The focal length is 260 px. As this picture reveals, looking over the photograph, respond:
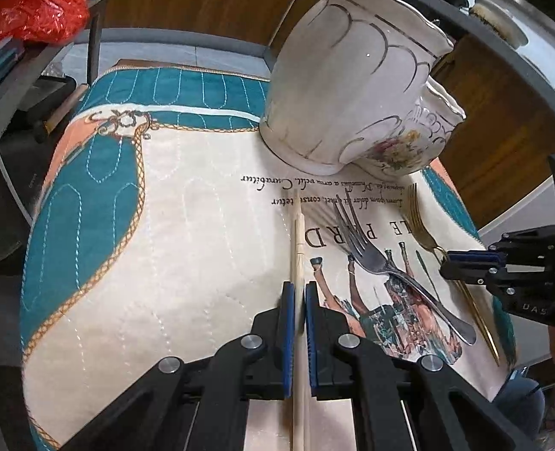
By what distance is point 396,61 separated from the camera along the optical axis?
10.8 centimetres

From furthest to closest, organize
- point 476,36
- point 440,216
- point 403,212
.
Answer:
point 476,36, point 440,216, point 403,212

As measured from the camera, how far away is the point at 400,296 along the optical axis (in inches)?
6.40

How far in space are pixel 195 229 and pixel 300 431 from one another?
0.357ft

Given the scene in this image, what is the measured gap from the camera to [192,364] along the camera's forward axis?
0.228 feet

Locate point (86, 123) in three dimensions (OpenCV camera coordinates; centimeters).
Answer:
(-12.6, -6.6, 12.8)

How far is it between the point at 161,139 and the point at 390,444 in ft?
0.580

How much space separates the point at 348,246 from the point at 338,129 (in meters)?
0.074

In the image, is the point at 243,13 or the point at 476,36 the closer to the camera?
the point at 476,36

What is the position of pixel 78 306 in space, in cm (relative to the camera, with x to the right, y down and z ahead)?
(-8.5, 3.4, 8.4)

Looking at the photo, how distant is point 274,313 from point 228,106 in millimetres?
160

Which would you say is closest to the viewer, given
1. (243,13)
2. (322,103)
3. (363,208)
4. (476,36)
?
(322,103)

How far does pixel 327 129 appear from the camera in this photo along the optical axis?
0.149 metres

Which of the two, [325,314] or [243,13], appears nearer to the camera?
[325,314]

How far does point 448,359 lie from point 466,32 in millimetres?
761

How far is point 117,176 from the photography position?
4.84 inches

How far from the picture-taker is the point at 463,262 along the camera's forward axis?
0.183m

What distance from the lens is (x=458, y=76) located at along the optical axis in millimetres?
480

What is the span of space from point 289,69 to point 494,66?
632 millimetres

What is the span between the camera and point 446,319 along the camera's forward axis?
17.1 cm

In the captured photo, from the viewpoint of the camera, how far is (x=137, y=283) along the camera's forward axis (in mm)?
102

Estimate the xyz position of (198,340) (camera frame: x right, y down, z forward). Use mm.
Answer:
(-34, 49, 102)

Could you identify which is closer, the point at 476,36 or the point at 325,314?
the point at 325,314
